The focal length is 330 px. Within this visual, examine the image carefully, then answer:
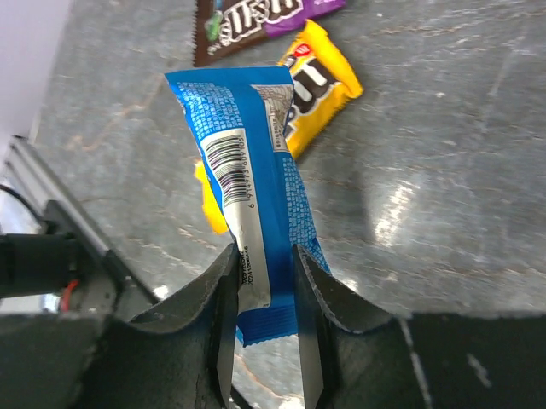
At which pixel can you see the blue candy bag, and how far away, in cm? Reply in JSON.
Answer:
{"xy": [257, 163], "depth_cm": 13.9}

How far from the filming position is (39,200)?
1.472 ft

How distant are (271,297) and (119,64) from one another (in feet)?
1.120

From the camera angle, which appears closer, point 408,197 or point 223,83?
point 223,83

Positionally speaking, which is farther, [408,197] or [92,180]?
[92,180]

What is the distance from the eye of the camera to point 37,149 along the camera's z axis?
47.6 cm

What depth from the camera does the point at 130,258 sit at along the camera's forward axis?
31.3 centimetres

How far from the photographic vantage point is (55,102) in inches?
17.99

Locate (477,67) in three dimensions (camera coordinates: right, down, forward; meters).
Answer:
(0.099, -0.066, 0.159)

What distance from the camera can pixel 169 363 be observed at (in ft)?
0.162

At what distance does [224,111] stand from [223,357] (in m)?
0.095

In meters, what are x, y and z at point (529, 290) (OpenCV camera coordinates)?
(0.109, 0.036, 0.139)

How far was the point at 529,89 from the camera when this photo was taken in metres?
0.146

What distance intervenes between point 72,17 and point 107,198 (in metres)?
0.288

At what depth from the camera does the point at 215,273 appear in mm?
106

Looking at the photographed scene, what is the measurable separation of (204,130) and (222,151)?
1.2 cm

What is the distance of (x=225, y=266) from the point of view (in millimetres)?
114

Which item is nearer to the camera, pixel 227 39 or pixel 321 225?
pixel 321 225
